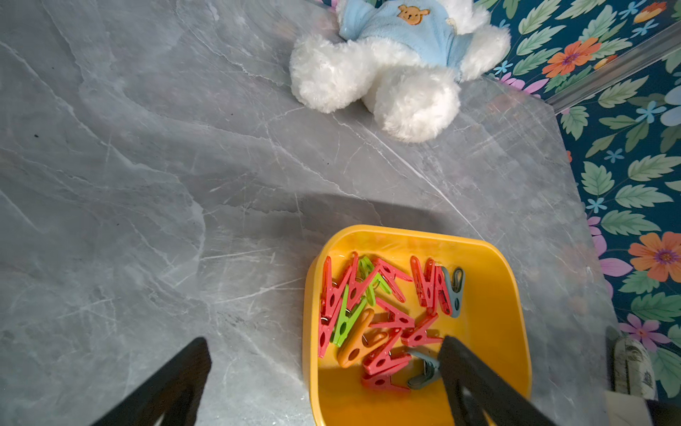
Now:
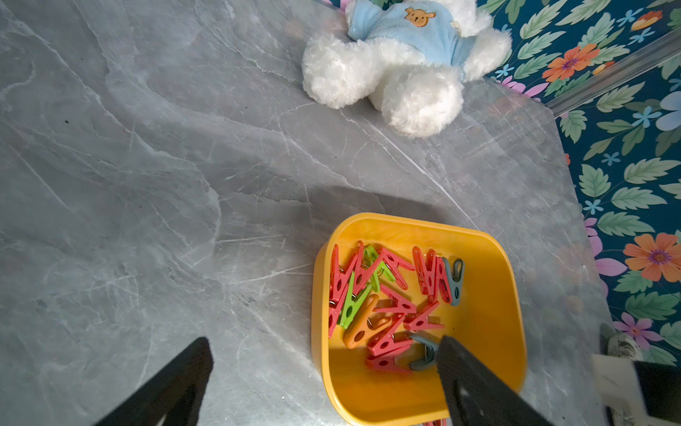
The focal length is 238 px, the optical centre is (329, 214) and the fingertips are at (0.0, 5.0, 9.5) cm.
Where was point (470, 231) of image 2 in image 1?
[470, 241]
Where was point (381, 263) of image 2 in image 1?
[377, 275]
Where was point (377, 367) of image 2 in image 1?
[372, 386]
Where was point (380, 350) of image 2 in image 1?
[376, 369]
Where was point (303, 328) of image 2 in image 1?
[295, 347]
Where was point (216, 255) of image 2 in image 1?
[200, 273]
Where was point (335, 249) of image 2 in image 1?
[328, 261]
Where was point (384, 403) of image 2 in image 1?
[379, 424]
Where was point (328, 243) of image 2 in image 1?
[320, 255]
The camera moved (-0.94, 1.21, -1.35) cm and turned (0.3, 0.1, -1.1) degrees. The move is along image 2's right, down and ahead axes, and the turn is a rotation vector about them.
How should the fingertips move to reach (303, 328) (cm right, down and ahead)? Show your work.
In image 1: (295, 347)
Lens distortion: small
Without the rotation = (295, 347) rotated by (-0.3, -0.1, 1.1) degrees = (292, 348)
Disparity in y = 348 - 328 = 20 px
Pixels from centre = 348 - 214 = 134 px
Depth = (focal length * move down - pixels from centre * move ahead) / disparity = (238 * 1.21 - 134 * (-1.35)) / 20 = (287.98 - (-180.9)) / 20 = 468.88 / 20 = 23.4 cm
Right of the camera ~ -2.5 cm
Down from the camera ~ 10.5 cm
From the fingertips = (right, down, depth) - fingertips = (-2.5, 10.5, 23.4) - (0.0, 5.0, 9.5) = (-2.5, 5.5, 13.9) cm
Would closing now pinch that exact spot? no
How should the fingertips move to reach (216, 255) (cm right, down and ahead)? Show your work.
In image 1: (200, 273)
Lens distortion: small
Without the rotation = (200, 273) rotated by (-0.3, -0.1, 1.1) degrees = (198, 272)
Disparity in x = 198 - 216 = -18 px
Pixels from centre = 198 - 329 = -131 px
Depth = (focal length * move right - pixels from centre * move ahead) / disparity = (238 * (-0.94) - (-131) * (-1.35)) / (-18) = (-223.72 - 176.85) / (-18) = -400.57 / (-18) = 22.3 cm
Right of the camera ~ -10.6 cm
Down from the camera ~ 3.6 cm
From the fingertips = (right, down, depth) - fingertips = (-10.6, 3.6, 22.3) - (0.0, 5.0, 9.5) = (-10.6, -1.4, 12.8) cm
Would closing now pinch that exact spot? no
